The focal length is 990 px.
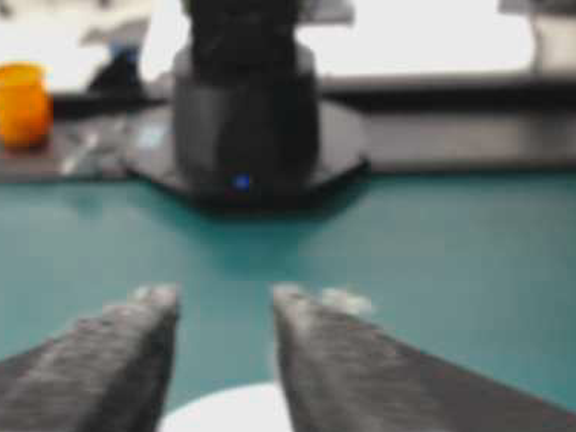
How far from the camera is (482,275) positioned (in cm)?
71.8

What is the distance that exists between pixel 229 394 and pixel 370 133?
0.493 metres

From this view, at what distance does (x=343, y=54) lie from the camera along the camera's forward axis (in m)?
1.143

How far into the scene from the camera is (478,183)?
0.849 metres

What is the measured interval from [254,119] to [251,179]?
50 millimetres

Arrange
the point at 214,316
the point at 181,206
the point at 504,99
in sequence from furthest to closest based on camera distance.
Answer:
the point at 504,99 > the point at 181,206 > the point at 214,316

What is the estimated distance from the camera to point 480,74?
1.030 m

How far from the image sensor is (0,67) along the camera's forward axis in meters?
0.949

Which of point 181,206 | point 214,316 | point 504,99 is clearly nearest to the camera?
point 214,316

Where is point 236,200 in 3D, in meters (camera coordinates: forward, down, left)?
(0.805, -0.012, 0.042)

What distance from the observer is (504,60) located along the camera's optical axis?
112.2cm

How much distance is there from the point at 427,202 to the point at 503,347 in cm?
20.4

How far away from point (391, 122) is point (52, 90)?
34.4 cm

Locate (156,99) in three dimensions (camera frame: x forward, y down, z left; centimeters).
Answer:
(101.5, -11.8, 13.4)

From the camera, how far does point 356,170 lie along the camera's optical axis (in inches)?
33.76

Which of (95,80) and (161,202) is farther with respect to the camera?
(95,80)

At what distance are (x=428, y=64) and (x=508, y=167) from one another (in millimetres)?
270

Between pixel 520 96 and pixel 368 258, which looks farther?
pixel 520 96

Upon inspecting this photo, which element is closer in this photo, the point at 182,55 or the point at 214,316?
the point at 214,316

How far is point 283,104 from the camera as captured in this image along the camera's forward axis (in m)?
0.808

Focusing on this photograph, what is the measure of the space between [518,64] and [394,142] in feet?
0.852

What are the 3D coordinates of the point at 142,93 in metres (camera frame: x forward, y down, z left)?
(1.021, -0.125, 0.149)

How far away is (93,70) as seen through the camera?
111.9 centimetres
